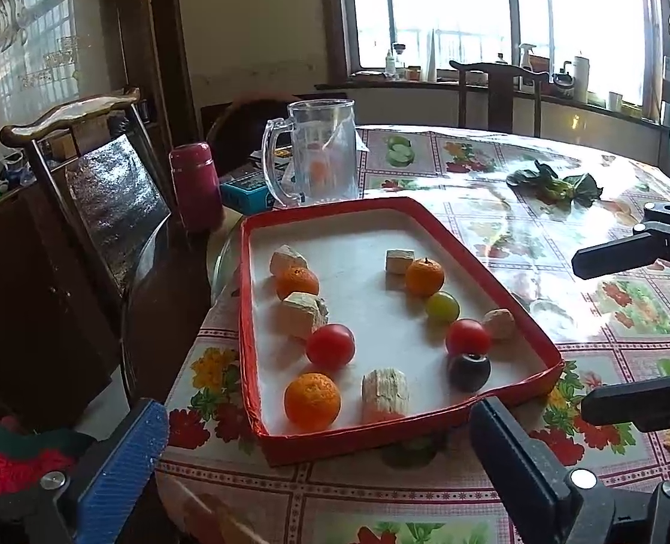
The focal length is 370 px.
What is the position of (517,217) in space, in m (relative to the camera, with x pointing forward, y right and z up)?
(0.462, 0.252, 0.078)

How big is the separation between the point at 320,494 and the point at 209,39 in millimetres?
2047

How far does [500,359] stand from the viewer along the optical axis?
0.254 m

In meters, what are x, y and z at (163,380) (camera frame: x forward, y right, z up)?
(0.290, -0.150, -0.095)

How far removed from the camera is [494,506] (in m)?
0.161

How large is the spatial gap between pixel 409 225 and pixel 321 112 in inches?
6.66

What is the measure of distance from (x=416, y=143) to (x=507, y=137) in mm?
211

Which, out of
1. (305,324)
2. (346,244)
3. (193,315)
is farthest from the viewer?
(346,244)

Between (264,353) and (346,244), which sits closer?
(264,353)

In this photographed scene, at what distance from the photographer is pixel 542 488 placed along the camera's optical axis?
63mm

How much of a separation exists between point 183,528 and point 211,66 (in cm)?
202.7

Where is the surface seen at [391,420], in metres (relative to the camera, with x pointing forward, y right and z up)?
(0.197, 0.033, -0.084)

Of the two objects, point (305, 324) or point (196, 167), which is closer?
point (305, 324)

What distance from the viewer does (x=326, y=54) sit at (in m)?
1.620

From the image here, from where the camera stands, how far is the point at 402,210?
0.453 m

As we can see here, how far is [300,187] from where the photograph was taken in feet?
1.482

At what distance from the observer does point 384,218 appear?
448 mm

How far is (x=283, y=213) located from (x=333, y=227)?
6.2cm

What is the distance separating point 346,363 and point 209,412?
0.103 m

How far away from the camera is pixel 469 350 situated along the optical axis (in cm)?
23.8

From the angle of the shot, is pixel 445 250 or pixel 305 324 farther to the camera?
pixel 445 250

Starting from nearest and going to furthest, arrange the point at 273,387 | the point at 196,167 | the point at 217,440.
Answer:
the point at 217,440 < the point at 273,387 < the point at 196,167

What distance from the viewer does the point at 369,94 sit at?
1.676 metres
